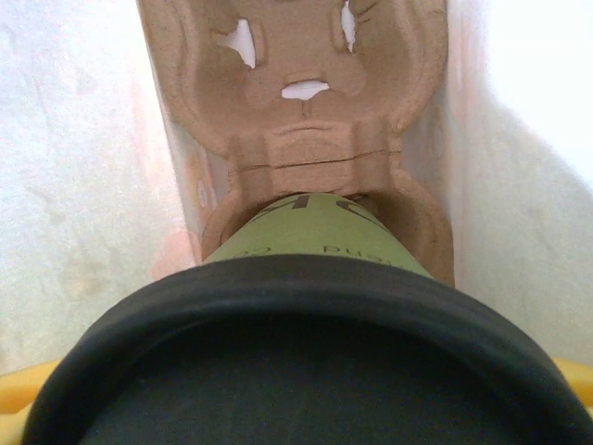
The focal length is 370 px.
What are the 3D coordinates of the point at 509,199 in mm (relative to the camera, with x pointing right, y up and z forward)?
(109, 12, 182)

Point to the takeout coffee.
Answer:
[320, 233]

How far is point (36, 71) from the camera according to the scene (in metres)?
0.183

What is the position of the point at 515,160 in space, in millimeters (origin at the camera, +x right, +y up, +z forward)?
(109, 31, 176)

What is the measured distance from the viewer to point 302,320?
59 mm

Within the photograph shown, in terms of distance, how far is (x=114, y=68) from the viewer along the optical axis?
180mm

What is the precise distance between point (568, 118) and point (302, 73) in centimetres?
12.6

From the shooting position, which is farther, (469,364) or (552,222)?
(552,222)

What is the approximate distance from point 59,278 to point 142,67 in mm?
134

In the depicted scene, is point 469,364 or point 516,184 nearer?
point 469,364

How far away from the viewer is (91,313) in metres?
0.222

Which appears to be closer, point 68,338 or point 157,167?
point 157,167

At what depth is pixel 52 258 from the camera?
213 mm

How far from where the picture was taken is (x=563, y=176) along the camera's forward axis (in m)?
0.175

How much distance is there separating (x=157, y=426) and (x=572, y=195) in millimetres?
206

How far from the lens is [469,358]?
0.057m

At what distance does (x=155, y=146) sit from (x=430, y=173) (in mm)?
142

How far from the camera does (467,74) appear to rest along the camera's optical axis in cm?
16.7
